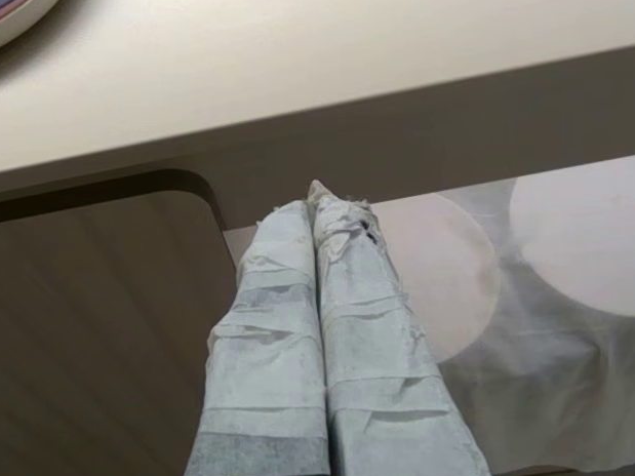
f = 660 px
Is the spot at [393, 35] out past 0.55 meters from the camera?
No.
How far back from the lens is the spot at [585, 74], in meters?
0.340
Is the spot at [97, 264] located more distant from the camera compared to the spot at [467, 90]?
Yes.
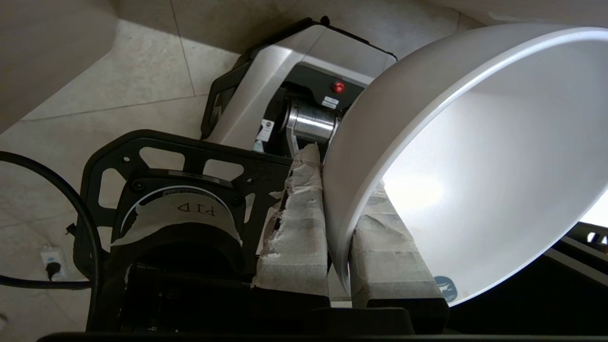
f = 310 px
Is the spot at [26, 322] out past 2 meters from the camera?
No.
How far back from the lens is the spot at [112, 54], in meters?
0.811
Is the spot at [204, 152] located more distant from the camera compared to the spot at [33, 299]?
No.
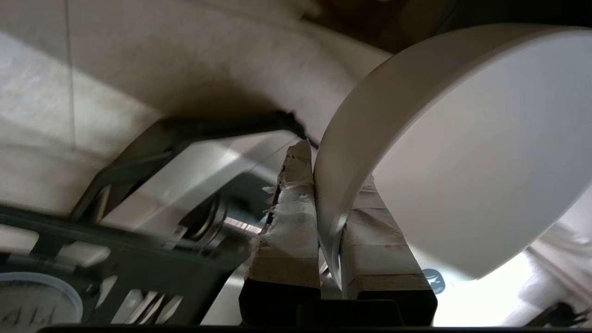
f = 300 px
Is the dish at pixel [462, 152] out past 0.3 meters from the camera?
No.
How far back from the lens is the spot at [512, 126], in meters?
0.122
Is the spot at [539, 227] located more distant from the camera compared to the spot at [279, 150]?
No.
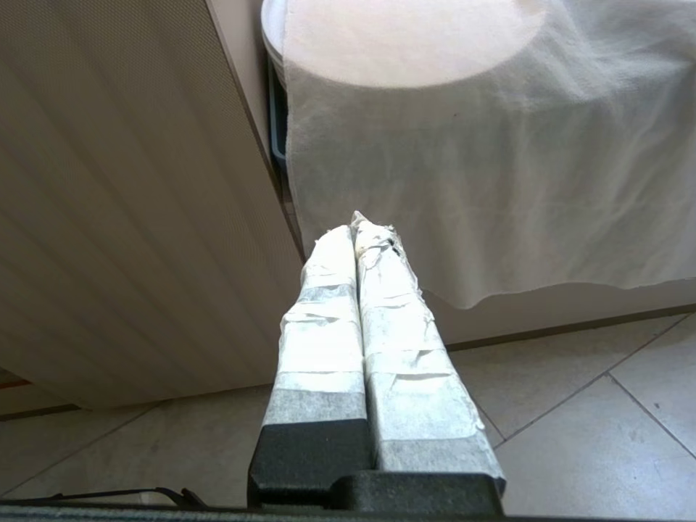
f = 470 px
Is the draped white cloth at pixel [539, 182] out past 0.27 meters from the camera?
Yes.
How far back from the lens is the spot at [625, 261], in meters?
0.496
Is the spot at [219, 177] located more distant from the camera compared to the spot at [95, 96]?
Yes.
